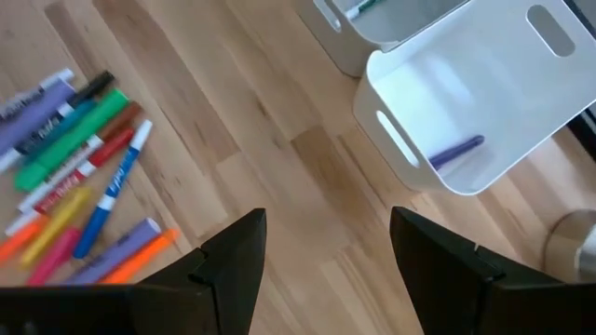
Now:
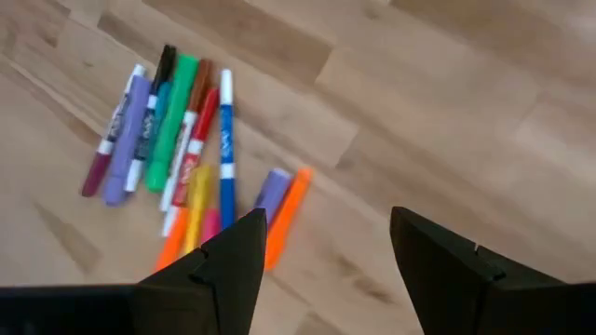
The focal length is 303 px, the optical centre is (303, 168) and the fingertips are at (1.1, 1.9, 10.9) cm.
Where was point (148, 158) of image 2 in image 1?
[31, 156]
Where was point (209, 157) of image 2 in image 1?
[96, 183]
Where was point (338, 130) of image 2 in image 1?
[213, 210]
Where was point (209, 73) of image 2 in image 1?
[133, 115]
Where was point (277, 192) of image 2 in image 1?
[142, 238]
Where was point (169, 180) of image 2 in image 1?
[45, 185]
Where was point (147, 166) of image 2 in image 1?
[26, 162]
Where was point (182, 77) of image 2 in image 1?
[107, 106]
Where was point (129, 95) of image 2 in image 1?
[45, 92]
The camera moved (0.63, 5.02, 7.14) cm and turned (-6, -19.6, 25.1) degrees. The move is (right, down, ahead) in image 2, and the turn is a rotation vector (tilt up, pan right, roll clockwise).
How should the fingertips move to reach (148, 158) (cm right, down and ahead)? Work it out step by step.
In image 1: (31, 156)
Lens distortion: small
Without the rotation = (31, 156) rotated by (6, 19.6, -25.1) degrees = (187, 204)
Disparity in y = 204 − 158 = 46 px
Pixels from centre = 204 − 168 = 36 px
Depth = (focal length × move down − pixels from centre × move ahead) / disparity = (303 × 5.02 − 36 × 7.14) / 46 = (1521.06 − 257.04) / 46 = 1264.02 / 46 = 27.5 cm
Right of the camera ≈ -14.3 cm
Down from the camera ≈ -0.9 cm
Offset = (right, down, depth) − fingertips = (-14.3, -0.9, 27.5) − (1.1, 1.9, 10.9) = (-15.4, -2.8, 16.6) cm
Between the fingers? no
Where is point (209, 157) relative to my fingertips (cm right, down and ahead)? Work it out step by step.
In image 1: (96, 183)
Lens distortion: small
Without the rotation = (96, 183) rotated by (6, 19.6, -25.1) degrees = (237, 205)
Disparity in y = 205 − 157 = 48 px
Pixels from centre = 205 − 168 = 37 px
Depth = (focal length × move down − pixels from centre × move ahead) / disparity = (303 × 5.02 − 37 × 7.14) / 48 = (1521.06 − 264.18) / 48 = 1256.88 / 48 = 26.2 cm
Right of the camera = (x − centre x) × depth / focal length = (209 − 303) × 26.2 / 303 = -8.1 cm
Down from the camera = (y − centre y) × depth / focal length = (157 − 168) × 26.2 / 303 = -1.0 cm
Offset = (right, down, depth) − fingertips = (-8.1, -1.0, 26.2) − (1.1, 1.9, 10.9) = (-9.2, -2.9, 15.3) cm
Between the fingers? no
